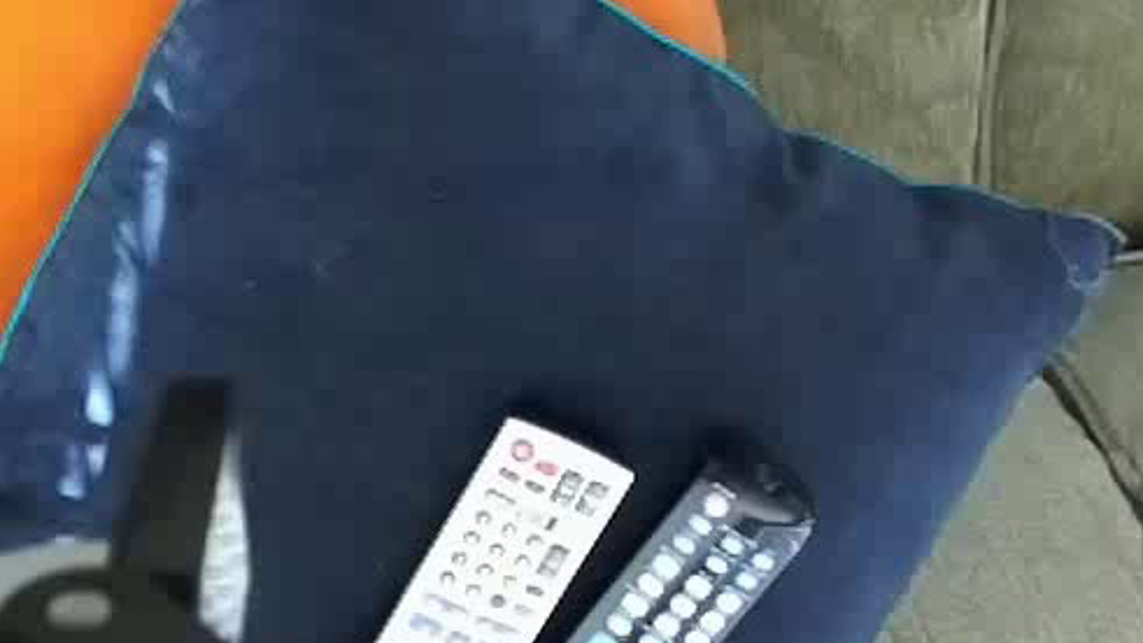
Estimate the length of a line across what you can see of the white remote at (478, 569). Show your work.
Actual size ≈ 5.1 cm
Edge pixels: (433, 542), (550, 614)
Apparent size = √((550 − 433)² + (614 − 542)²) = 137 px
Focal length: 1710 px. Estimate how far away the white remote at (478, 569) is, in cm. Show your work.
Distance = focal length × actual size ÷ apparent size = 1710 × 5.1 ÷ 137 = 63.7 cm
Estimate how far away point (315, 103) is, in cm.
59.1
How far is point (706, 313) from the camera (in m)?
0.63
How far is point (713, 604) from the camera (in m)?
0.62
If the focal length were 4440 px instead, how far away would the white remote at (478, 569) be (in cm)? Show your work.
Distance = focal length × actual size ÷ apparent size = 4440 × 5.1 ÷ 137 = 165.3 cm
